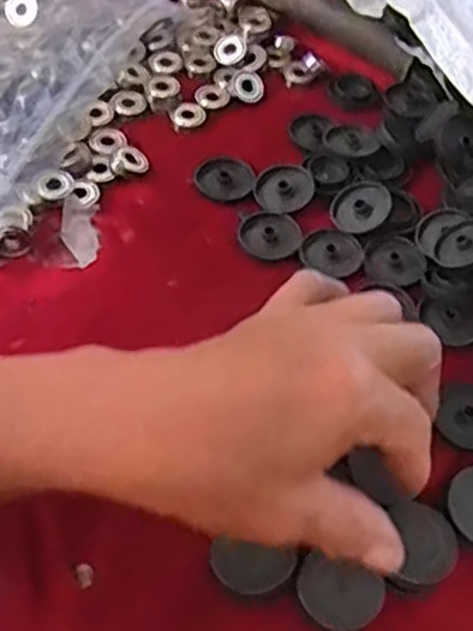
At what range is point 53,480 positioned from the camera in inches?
10.17

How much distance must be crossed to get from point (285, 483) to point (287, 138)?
0.893 feet

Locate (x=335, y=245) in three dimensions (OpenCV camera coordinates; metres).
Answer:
(0.053, -0.038, 0.426)

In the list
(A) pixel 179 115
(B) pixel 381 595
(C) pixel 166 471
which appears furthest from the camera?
(A) pixel 179 115

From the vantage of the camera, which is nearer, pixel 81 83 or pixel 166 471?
pixel 166 471

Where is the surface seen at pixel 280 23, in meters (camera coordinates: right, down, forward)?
(0.031, -0.204, 0.545)

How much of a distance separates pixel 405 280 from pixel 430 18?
0.534ft

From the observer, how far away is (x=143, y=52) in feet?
1.66

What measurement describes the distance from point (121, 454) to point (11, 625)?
0.12 meters

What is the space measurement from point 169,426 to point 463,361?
0.613ft

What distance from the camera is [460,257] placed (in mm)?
405

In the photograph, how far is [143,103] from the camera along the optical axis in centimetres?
48.1

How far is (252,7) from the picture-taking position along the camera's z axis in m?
0.53

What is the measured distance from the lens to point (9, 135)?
0.43 m

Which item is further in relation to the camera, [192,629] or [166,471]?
[192,629]

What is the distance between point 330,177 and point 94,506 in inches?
8.76

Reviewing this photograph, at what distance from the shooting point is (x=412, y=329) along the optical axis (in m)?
0.30

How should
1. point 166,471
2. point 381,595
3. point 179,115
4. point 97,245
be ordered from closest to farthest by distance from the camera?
point 166,471
point 381,595
point 97,245
point 179,115

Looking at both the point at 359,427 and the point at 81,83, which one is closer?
the point at 359,427

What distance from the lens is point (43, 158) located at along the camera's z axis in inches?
17.08

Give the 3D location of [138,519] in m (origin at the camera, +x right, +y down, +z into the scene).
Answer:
(-0.039, 0.082, 0.335)

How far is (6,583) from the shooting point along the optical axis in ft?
1.08
